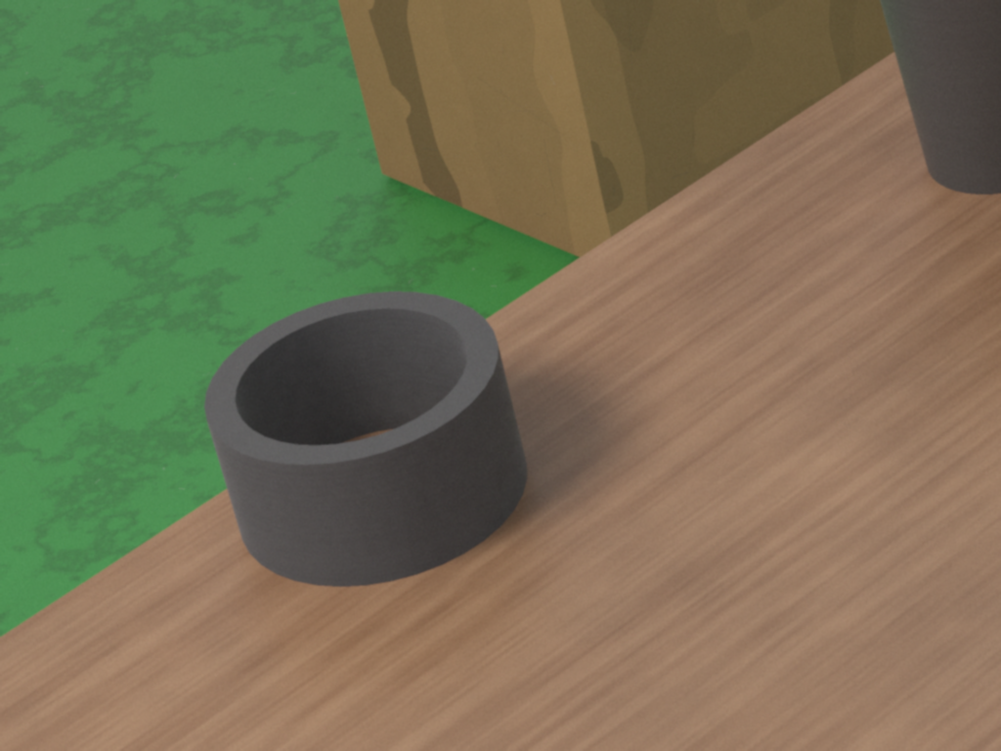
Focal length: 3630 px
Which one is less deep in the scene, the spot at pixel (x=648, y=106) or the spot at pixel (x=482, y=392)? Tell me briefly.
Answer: The spot at pixel (x=482, y=392) is closer.
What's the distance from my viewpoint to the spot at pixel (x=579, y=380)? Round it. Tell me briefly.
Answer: Somewhere near 1.2 metres.
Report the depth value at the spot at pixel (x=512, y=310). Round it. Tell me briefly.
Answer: 1.3 metres.
